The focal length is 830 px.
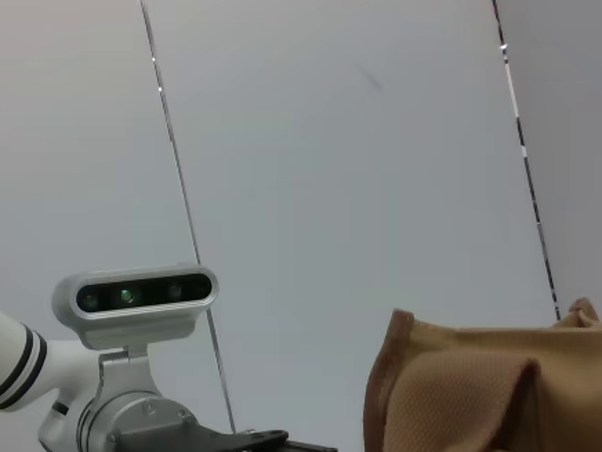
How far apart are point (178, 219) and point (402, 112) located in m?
0.292

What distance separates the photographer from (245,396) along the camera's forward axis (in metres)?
0.929

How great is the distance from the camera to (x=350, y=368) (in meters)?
0.964

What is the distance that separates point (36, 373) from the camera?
572 millimetres

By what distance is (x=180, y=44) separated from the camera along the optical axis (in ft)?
3.060

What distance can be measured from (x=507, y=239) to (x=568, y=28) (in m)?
0.251

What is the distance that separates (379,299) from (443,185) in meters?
0.157

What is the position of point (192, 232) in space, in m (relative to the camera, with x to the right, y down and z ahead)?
(-0.120, 0.008, 0.924)

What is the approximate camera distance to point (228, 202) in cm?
93.7

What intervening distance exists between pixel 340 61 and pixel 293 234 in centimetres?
20.7

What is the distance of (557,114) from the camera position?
96.1 cm

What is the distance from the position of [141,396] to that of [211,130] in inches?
17.94

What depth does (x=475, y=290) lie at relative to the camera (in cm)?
100.7

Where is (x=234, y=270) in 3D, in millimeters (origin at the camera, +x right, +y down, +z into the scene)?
(-75, 50, 934)

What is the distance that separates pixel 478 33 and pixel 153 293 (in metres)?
0.652

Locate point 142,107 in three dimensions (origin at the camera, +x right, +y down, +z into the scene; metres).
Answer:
(-0.173, -0.130, 0.918)

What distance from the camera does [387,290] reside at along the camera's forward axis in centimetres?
98.0

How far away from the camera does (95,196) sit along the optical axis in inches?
35.41
